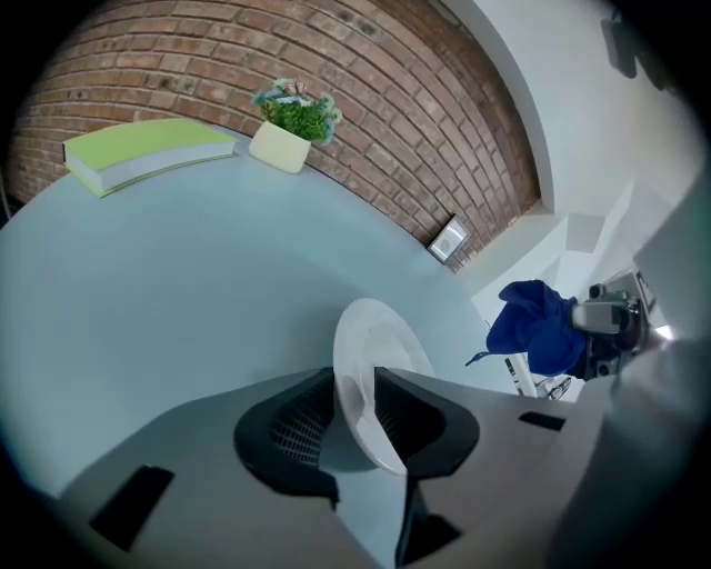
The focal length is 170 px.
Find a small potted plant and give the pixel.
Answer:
[291, 122]

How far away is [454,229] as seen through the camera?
2.224 ft

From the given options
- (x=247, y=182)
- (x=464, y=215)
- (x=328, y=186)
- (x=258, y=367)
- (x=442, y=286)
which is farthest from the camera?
(x=464, y=215)

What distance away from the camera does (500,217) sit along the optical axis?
67.4cm

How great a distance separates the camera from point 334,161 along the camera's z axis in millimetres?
445

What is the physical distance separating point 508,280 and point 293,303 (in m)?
1.112

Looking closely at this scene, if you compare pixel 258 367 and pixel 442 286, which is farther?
pixel 442 286

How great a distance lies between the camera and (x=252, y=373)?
0.090m

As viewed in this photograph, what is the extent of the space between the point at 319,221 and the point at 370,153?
1.226 ft

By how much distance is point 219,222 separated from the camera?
13.5 centimetres

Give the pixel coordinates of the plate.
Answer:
(379,335)

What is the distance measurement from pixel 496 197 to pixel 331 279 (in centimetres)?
88.4

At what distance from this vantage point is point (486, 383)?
30.3cm

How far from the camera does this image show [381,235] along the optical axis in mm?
417

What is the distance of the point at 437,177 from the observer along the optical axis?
1.695ft

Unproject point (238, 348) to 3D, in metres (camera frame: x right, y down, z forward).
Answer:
(-0.076, 0.040, 0.093)

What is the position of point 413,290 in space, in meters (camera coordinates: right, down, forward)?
(0.118, 0.008, 0.329)

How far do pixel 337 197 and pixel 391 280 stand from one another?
0.265 meters

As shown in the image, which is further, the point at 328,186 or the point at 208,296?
the point at 328,186
